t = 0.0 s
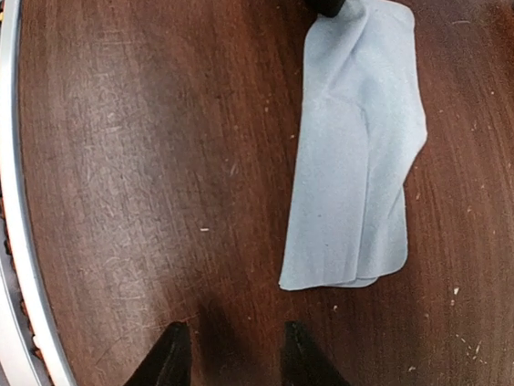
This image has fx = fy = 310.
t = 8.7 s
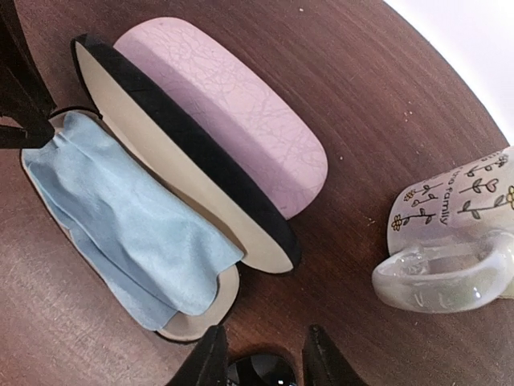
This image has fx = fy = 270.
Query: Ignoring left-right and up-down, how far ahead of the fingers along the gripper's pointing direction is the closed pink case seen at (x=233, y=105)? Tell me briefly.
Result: 3 inches from the fingertips.
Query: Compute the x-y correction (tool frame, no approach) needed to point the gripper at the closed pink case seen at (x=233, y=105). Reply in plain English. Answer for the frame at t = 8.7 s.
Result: Needs 1 inch left and 3 inches up to point at the closed pink case seen at (x=233, y=105).
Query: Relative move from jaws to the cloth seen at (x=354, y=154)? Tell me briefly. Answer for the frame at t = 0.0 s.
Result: Estimate: 2 inches right, 2 inches up and 2 inches forward.
